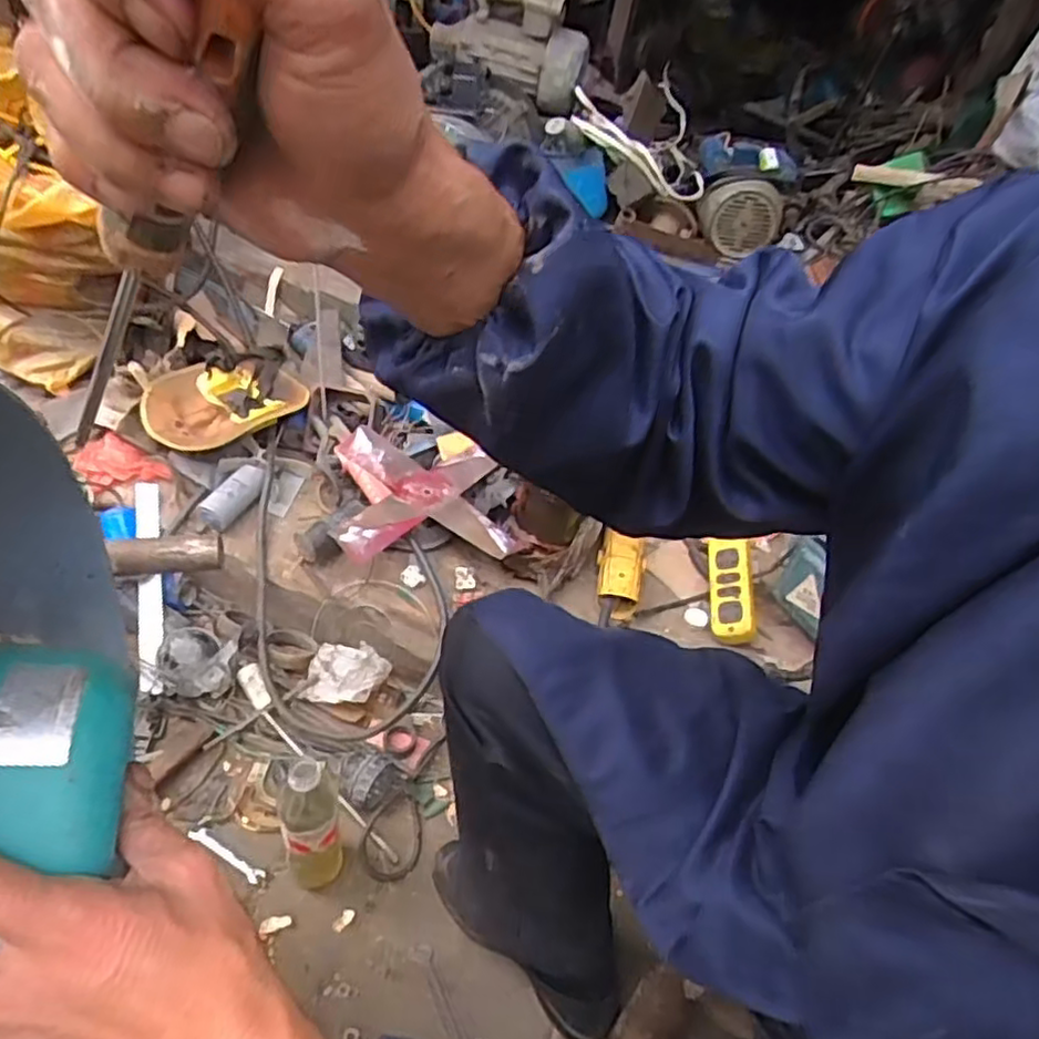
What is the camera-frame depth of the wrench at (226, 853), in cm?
89.2
